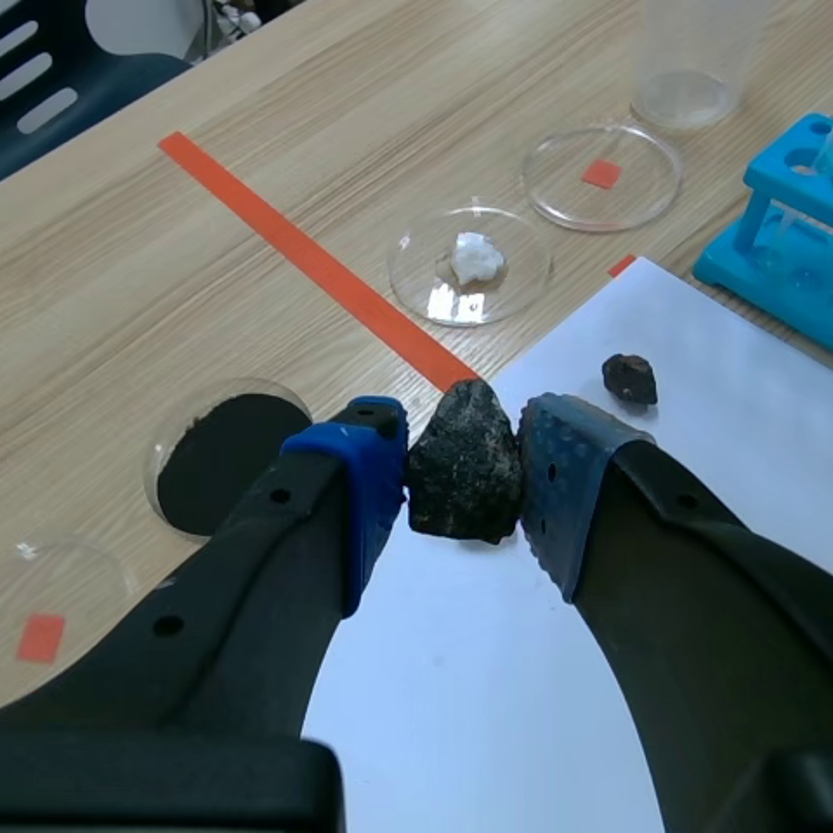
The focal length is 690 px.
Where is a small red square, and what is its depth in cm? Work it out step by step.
Location: (42, 632)
Endpoints: (35, 662), (47, 615)
Span in pixels = sqrt((47 - 35)^2 + (662 - 615)^2) = 49 px
Actual span ≈ 2.1 cm
Distance = focal length * actual span / span in pixels = 690 * 2.1 / 49 = 29.6 cm
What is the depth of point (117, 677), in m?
0.068
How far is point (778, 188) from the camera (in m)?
0.295
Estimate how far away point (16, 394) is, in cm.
39.0
